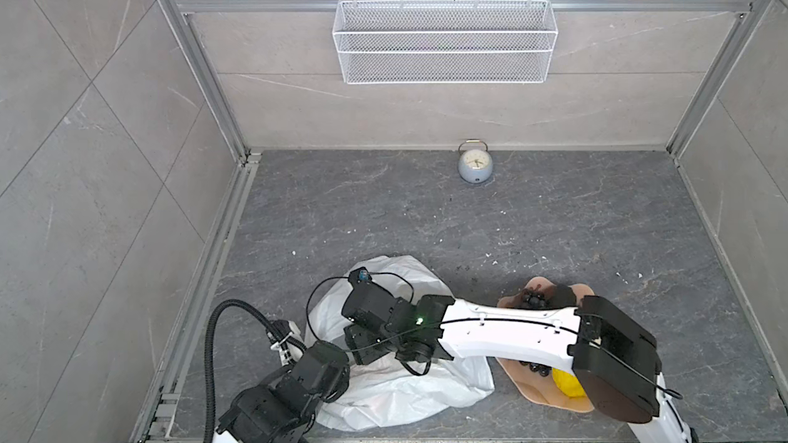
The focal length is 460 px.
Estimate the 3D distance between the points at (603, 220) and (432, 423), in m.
0.595
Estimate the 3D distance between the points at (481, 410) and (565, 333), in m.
0.398
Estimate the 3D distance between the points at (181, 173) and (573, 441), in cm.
94.9
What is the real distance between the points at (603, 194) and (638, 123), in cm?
23.1
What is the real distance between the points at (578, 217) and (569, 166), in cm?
16.9
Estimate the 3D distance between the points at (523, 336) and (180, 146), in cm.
85.9
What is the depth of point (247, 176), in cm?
120.7
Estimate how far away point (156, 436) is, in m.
0.813
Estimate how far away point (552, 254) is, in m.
1.024
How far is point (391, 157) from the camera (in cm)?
121.7
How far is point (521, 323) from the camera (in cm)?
53.8
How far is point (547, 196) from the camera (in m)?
1.133
